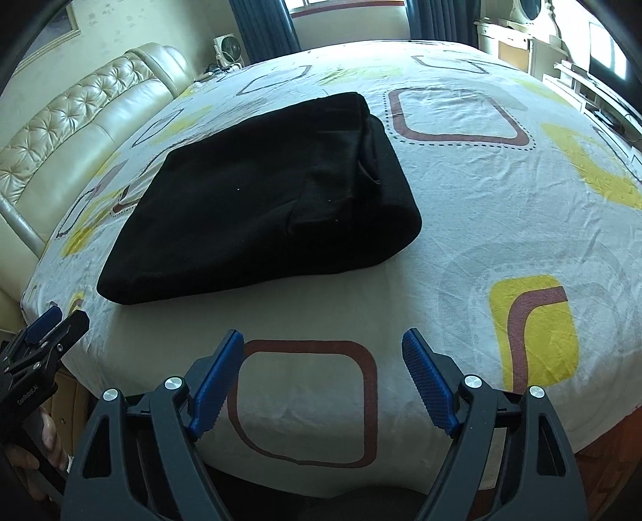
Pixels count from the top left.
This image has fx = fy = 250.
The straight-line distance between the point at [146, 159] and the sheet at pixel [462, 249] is 727 mm.
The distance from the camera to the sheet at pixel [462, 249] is 169 mm.
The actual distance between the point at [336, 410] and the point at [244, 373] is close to 67 mm.
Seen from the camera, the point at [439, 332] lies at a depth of 142 mm.
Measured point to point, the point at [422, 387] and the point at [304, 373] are 81 mm apart.
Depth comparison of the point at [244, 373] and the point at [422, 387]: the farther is the point at [244, 373].
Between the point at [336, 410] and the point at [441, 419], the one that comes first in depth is the point at [441, 419].
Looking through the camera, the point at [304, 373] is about 147 mm away.
